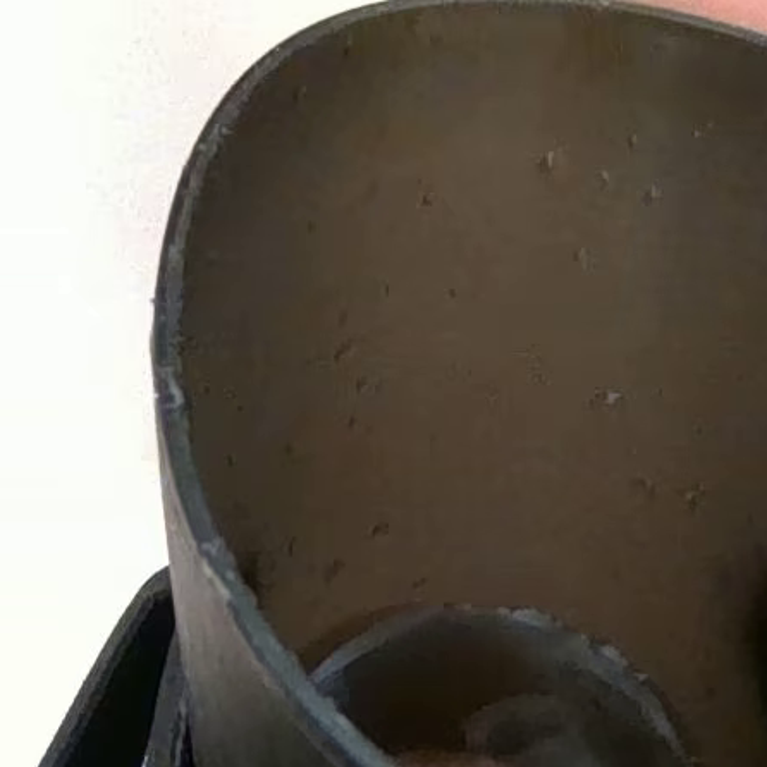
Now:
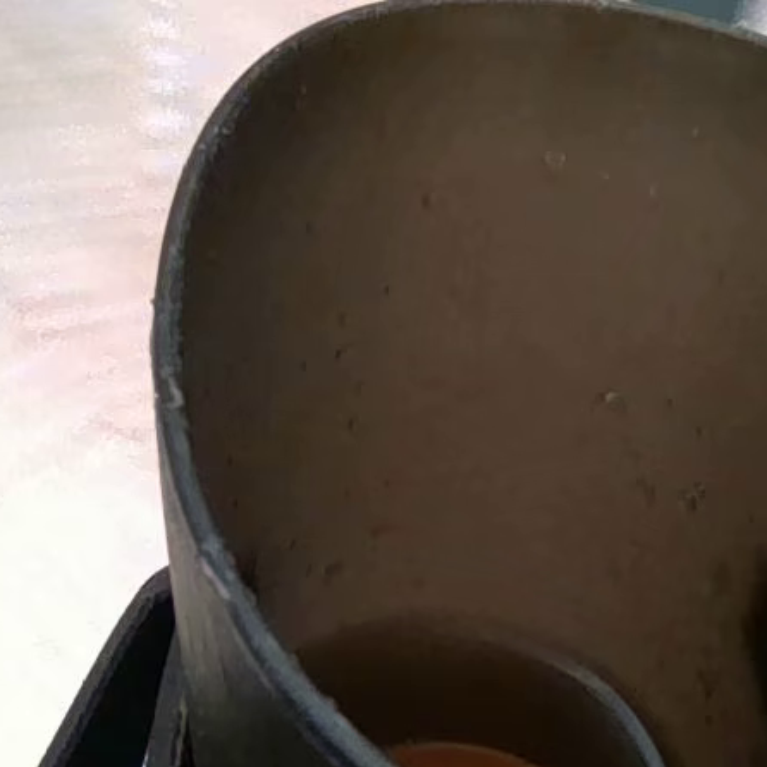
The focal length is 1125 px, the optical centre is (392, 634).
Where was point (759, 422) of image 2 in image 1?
on the gripper
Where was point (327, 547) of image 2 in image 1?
on the gripper
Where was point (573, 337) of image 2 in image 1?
moved
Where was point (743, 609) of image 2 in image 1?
on the gripper
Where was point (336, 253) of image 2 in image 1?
on the gripper
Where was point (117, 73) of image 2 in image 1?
out of view
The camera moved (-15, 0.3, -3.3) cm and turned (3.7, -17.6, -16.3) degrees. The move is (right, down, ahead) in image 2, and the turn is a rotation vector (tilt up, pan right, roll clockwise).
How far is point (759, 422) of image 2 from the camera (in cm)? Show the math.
Same point in image 1: it moves with the camera, so can't triangulate
Depth ≈ 9.3 cm
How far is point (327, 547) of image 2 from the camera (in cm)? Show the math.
Same point in image 1: it moves with the camera, so can't triangulate
Depth ≈ 11.0 cm
